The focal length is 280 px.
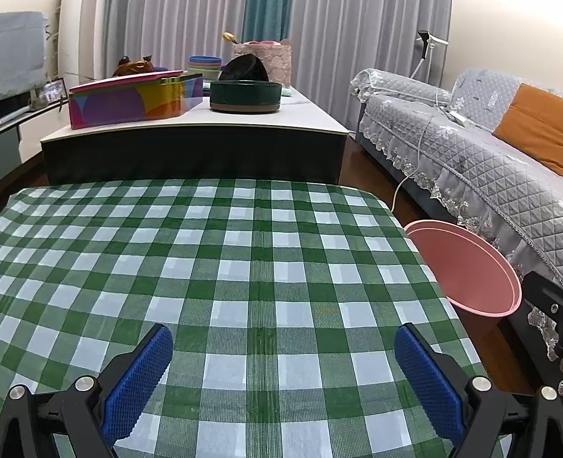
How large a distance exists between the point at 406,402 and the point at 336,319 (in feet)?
0.33

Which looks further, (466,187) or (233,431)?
(466,187)

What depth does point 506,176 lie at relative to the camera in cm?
57.5

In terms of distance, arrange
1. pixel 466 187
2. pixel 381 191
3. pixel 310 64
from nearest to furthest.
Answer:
pixel 466 187, pixel 381 191, pixel 310 64

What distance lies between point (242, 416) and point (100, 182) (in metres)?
0.46

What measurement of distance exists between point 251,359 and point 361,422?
0.322 feet

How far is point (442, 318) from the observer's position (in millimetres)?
243

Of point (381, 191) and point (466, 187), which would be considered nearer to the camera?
point (466, 187)

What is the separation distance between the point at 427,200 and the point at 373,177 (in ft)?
1.44

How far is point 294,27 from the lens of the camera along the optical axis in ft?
5.74

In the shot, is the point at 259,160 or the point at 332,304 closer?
the point at 332,304

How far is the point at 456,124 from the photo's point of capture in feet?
3.53

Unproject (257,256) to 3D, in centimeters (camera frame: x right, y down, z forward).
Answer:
(-2.7, 3.0, 30.6)

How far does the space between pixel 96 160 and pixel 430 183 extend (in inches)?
41.85

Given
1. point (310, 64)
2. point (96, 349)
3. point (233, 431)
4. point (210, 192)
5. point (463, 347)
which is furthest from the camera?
point (310, 64)

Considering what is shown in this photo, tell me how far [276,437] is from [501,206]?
79.0 cm

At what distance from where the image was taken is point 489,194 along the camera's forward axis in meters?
0.64

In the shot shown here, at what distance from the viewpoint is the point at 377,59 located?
192.5cm

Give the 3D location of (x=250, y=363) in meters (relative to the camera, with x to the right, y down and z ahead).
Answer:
(-0.024, 0.103, 0.195)

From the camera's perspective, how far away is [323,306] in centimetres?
25.1

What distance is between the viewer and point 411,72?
1.92 meters

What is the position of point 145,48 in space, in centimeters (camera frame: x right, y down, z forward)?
(-106.9, -144.9, 167.3)

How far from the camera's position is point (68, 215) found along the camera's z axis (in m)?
0.34
